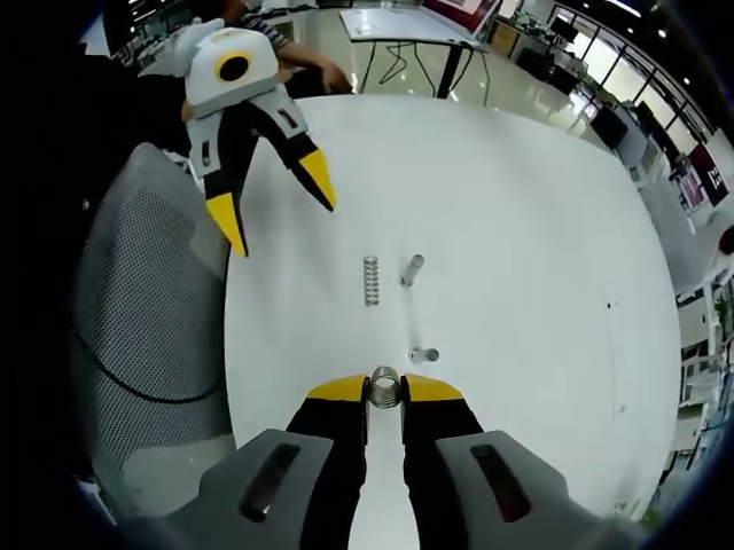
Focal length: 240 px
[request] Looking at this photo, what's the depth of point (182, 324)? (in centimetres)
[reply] Looks like 20.3 centimeters.
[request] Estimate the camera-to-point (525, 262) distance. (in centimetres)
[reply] I'd say 29.2 centimeters.
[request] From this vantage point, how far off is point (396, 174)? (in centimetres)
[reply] Estimated at 32.5 centimeters.
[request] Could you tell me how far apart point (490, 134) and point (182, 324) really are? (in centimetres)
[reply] That's roughly 58.7 centimeters.
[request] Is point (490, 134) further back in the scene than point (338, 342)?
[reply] yes
